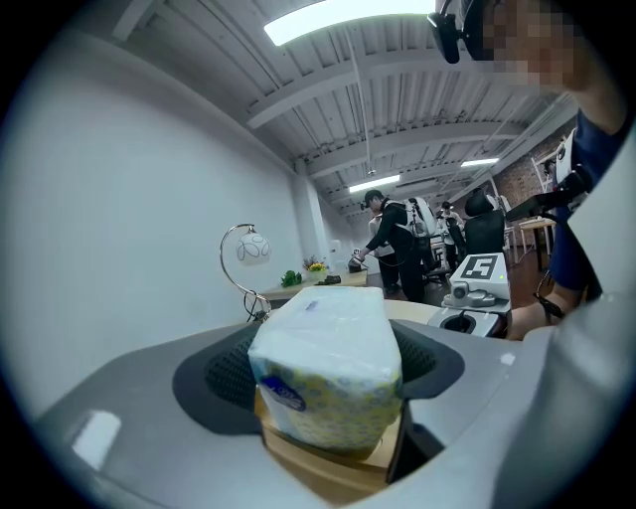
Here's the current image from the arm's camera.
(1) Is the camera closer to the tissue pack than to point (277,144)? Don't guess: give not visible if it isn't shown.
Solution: Yes
